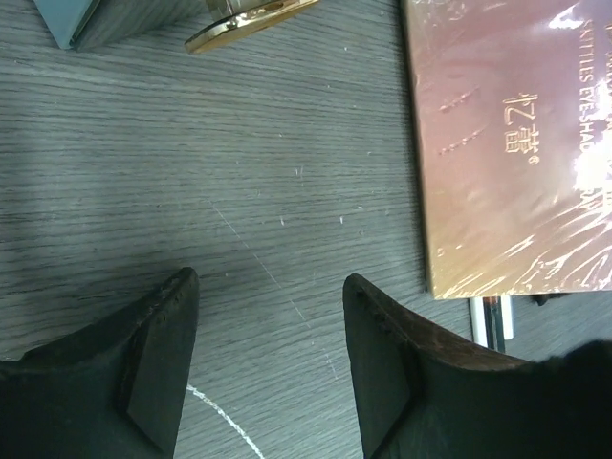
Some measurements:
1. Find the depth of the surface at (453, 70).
20.6 cm
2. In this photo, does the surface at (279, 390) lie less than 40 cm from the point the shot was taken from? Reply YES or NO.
YES
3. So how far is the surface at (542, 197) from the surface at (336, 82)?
11.8 cm
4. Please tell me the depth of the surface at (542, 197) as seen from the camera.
21.4 cm
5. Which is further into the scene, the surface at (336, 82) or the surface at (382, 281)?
the surface at (382, 281)
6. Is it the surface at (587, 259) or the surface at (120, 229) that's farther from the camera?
the surface at (587, 259)
